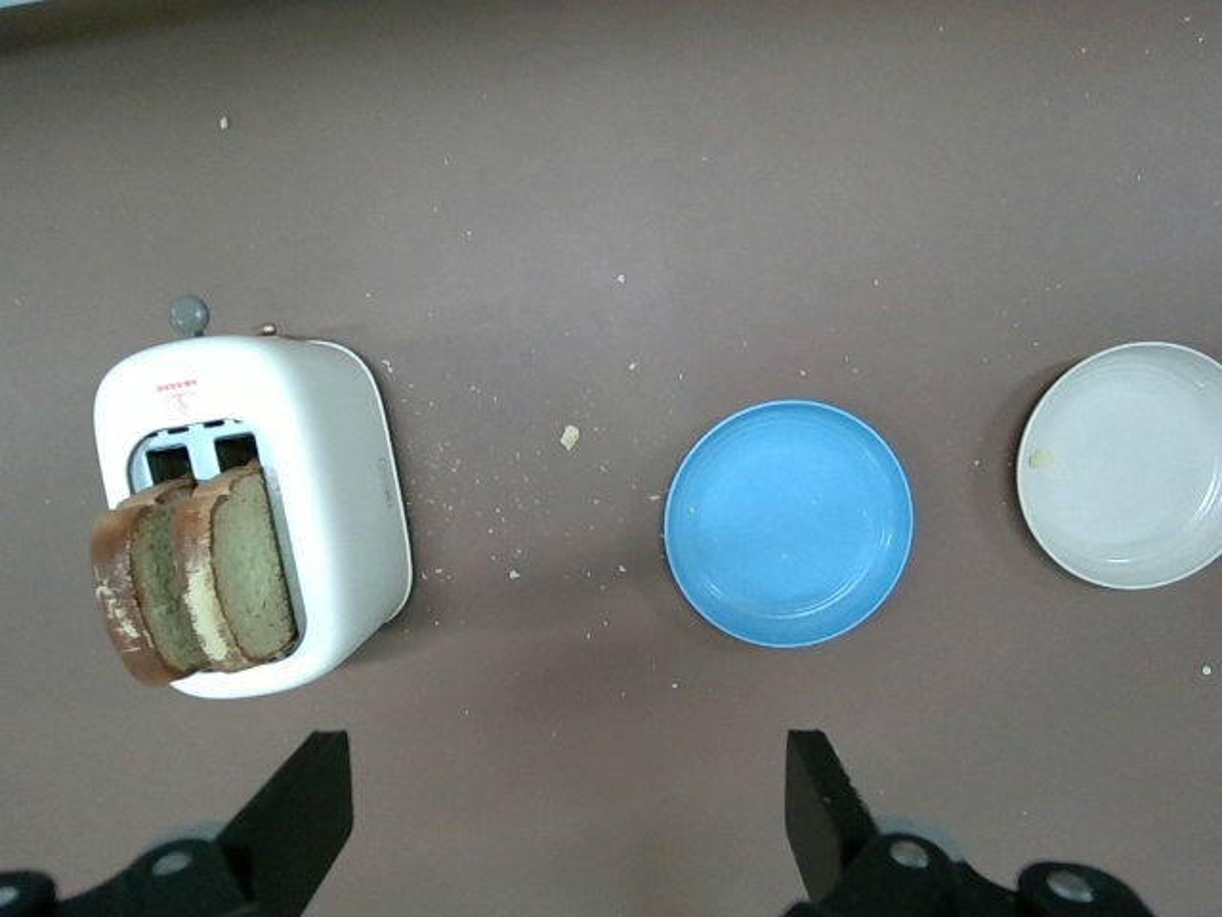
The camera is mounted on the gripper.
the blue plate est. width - 20 cm
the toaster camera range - 43 cm
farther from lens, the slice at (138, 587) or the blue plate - The blue plate
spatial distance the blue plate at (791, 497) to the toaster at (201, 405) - 43 cm
